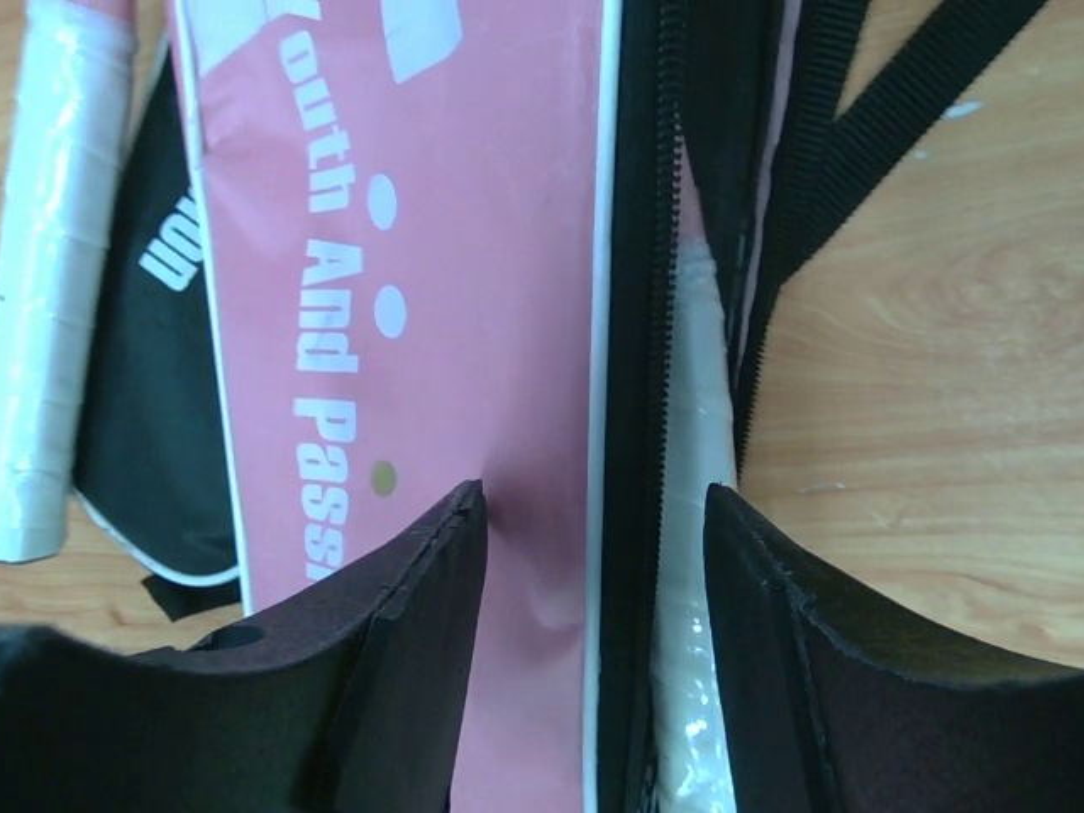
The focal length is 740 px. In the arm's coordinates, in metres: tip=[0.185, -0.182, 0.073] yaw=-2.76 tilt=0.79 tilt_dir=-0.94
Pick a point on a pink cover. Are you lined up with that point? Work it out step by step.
Pink cover: at (395, 160)
Going straight down, the gripper lands at: (594, 499)
Gap right in the picture: about -0.047 m
Gap up in the picture: about 0.071 m
Picture right, in the arm's axes = (cos(yaw), sin(yaw)) = (cos(-2.76), sin(-2.76)) = (-0.928, -0.372)
Picture up, in the arm's axes = (-sin(yaw), cos(yaw)) = (0.372, -0.928)
Move = gap right * picture right + gap up * picture up = -0.047 * (-0.928, -0.372) + 0.071 * (0.372, -0.928) = (0.070, -0.048) m
Goal = tip + move = (0.185, -0.182) + (0.070, -0.048) = (0.255, -0.230) m
Length of the move = sqrt(0.070^2 + (-0.048)^2) = 0.085 m
Lined up (within 0.02 m)? 0.085 >= 0.02, so no
